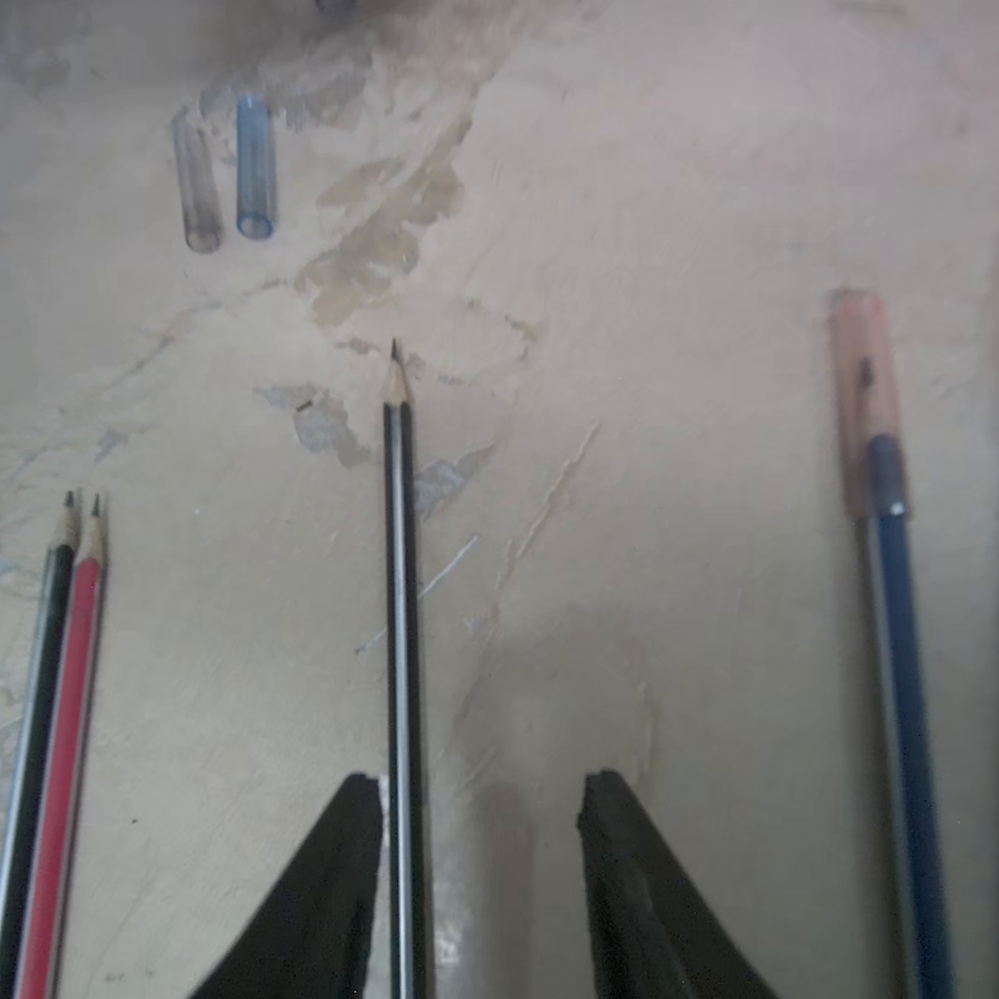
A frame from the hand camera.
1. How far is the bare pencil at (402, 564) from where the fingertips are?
6.1 centimetres
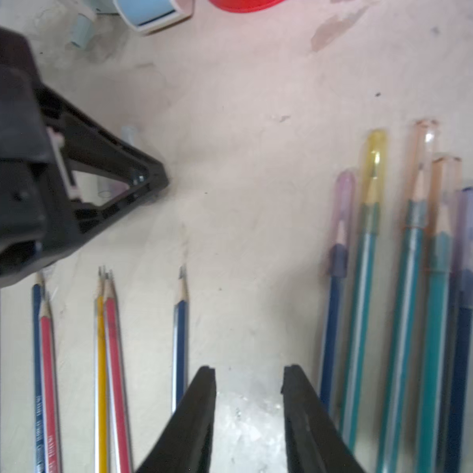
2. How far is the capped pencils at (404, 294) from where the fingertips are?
7.5 centimetres
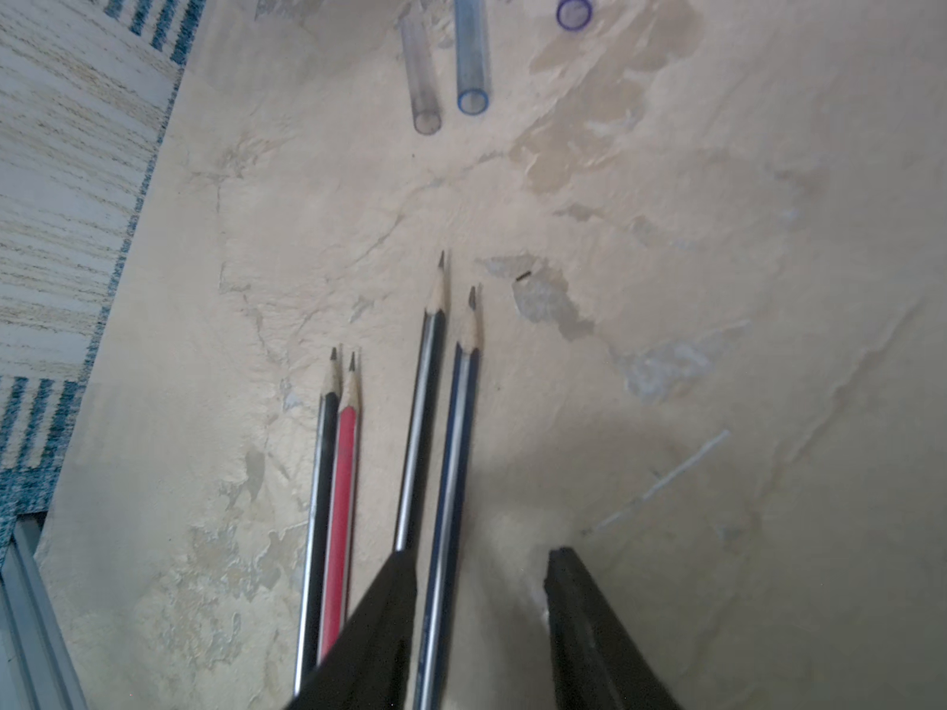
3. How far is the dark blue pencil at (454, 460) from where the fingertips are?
3.2 centimetres
